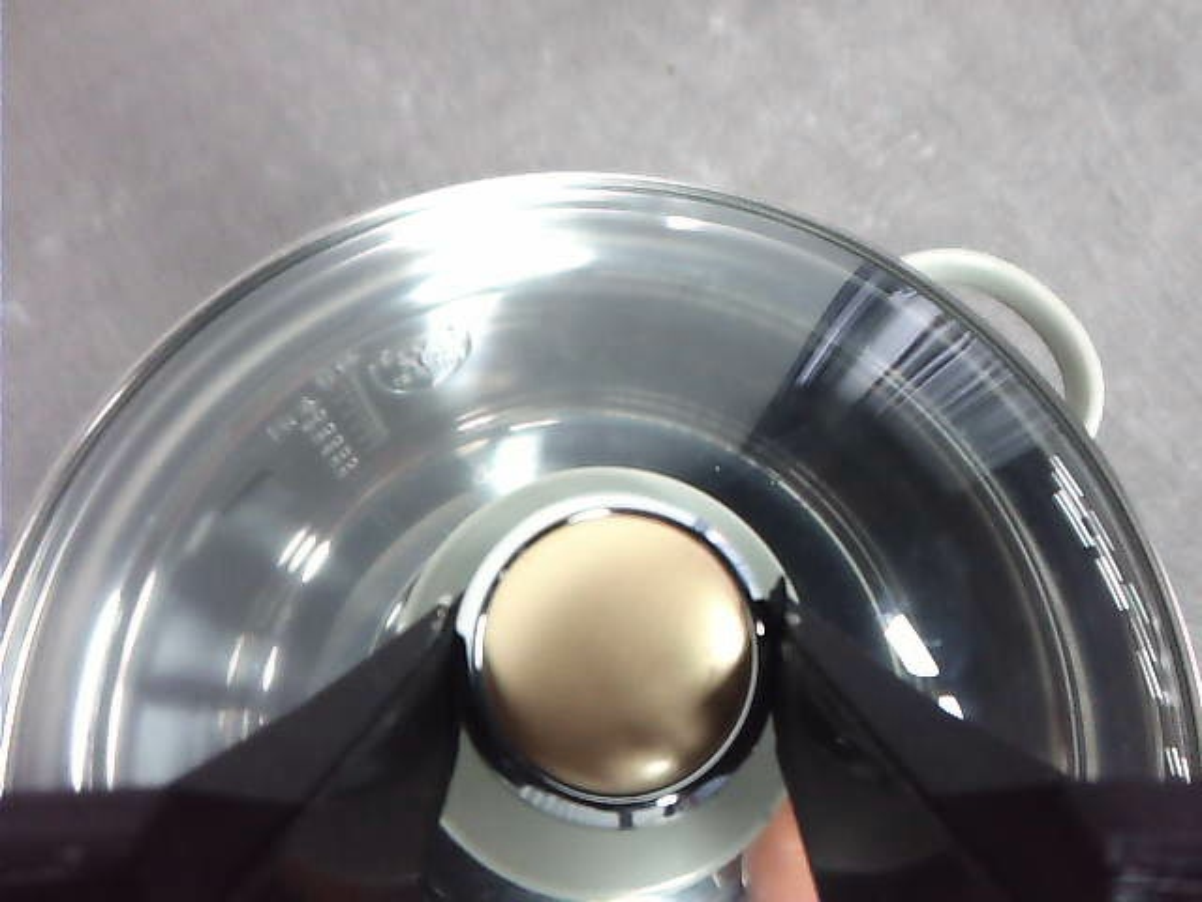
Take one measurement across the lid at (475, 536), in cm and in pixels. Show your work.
Actual size ≈ 23.8 cm
Opposite edges: (25, 536), (1139, 536)
Apparent size = 1139 - 25 = 1114 px
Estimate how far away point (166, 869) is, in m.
0.076
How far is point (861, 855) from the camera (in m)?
0.111
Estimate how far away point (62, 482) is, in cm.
18.0
